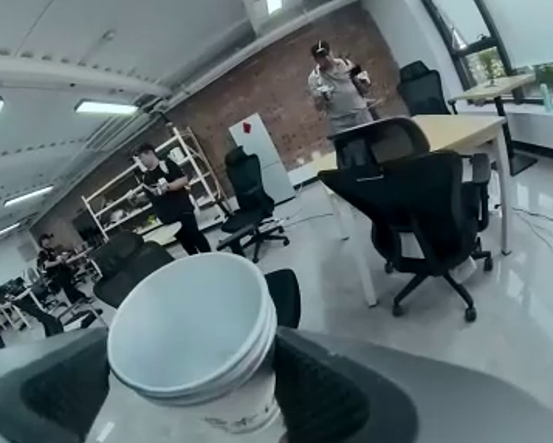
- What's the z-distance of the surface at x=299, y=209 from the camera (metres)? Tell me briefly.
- The z-distance from the camera to the surface at x=299, y=209 is 3.48 metres.
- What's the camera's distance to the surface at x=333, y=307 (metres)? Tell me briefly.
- The depth of the surface at x=333, y=307 is 1.54 metres.
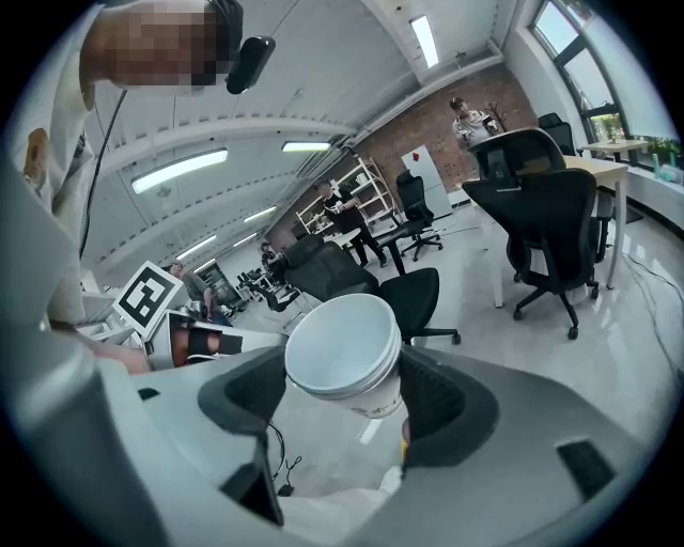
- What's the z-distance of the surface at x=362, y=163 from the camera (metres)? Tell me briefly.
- The z-distance from the camera to the surface at x=362, y=163 is 3.26 metres.
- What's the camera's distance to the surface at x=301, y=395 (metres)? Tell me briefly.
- The depth of the surface at x=301, y=395 is 1.14 metres.
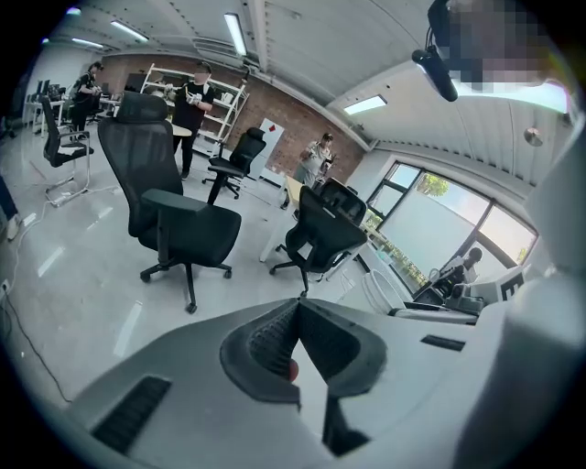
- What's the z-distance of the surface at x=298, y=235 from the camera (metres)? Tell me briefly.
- The z-distance from the camera to the surface at x=298, y=235 is 1.15 metres.
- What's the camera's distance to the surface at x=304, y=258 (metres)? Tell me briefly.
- The depth of the surface at x=304, y=258 is 1.14 metres.
